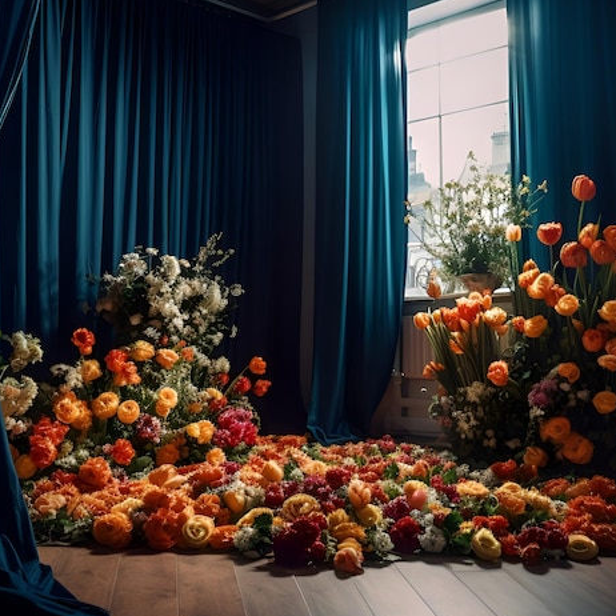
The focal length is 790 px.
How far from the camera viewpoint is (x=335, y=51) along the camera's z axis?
4.78 metres

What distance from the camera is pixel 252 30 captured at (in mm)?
5009

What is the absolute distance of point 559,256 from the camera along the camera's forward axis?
3.57 meters

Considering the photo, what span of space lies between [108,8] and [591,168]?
8.65ft

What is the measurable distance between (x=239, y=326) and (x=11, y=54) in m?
2.98

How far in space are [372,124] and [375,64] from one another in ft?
1.14

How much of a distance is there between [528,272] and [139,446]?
71.2 inches

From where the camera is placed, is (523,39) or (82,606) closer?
(82,606)

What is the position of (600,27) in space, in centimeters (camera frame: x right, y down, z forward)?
(132, -127, 358)

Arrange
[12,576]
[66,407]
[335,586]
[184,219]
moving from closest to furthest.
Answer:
[12,576] → [335,586] → [66,407] → [184,219]

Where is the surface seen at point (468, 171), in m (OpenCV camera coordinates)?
(0.91, -0.77, 4.48)

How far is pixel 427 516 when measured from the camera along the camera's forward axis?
7.80ft

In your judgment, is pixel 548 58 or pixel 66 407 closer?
pixel 66 407

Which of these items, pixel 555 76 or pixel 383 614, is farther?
pixel 555 76

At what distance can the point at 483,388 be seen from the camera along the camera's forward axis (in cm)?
342

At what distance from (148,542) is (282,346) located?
9.11 ft

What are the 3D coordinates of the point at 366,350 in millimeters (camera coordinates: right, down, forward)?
(327, 236, 4493)

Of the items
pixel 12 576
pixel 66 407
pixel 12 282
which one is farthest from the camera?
pixel 12 282

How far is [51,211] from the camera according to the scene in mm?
3875

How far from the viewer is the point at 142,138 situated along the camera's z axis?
440cm

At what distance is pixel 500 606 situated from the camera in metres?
1.85

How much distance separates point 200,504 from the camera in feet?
8.28

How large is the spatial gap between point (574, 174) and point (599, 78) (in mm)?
439
